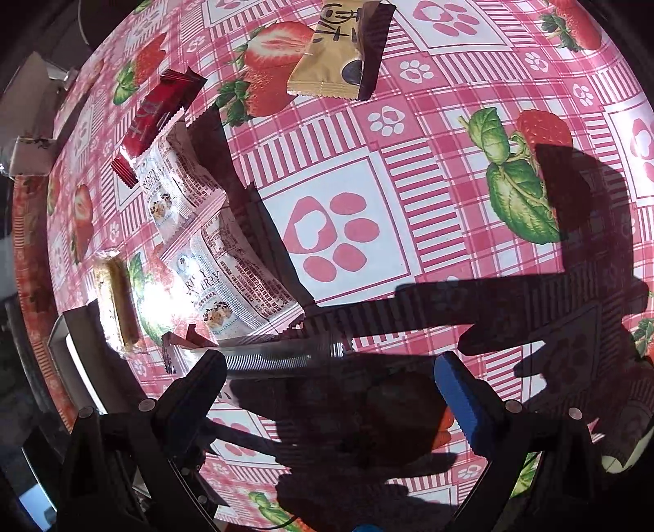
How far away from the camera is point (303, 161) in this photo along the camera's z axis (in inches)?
5.51

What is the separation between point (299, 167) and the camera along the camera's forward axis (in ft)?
0.46

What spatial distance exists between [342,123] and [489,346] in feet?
0.55

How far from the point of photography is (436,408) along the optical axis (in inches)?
6.02

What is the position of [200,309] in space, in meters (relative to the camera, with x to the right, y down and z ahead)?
(-0.080, 0.019, 0.143)

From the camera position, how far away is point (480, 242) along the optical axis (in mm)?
126

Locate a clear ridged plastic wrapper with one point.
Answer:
(282, 354)

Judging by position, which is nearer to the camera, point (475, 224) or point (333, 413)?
point (475, 224)

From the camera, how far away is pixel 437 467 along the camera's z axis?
16.2cm

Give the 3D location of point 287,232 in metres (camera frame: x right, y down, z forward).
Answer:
(-0.025, -0.028, 0.151)

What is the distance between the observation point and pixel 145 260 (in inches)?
7.09

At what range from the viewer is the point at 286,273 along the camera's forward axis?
15.5cm

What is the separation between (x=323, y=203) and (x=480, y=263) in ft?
0.32

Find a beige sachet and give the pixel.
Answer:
(339, 53)

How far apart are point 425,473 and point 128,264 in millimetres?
340

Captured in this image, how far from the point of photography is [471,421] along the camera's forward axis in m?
0.07

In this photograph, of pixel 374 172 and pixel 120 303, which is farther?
pixel 120 303

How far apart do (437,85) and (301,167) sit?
10.2 centimetres

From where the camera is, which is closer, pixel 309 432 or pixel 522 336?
pixel 522 336
